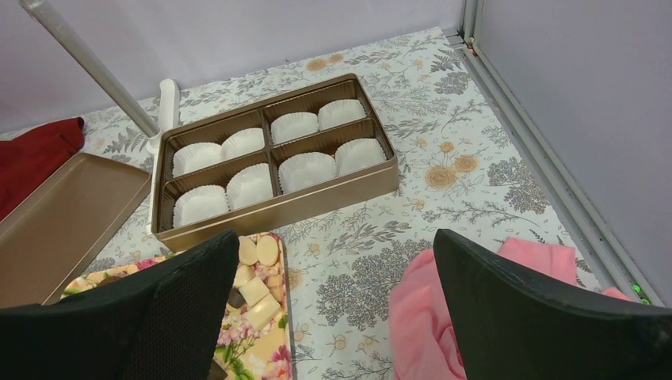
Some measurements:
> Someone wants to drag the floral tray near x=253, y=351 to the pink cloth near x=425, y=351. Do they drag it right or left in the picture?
Right.
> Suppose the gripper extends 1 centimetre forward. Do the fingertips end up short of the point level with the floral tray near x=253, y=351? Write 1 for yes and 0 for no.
1
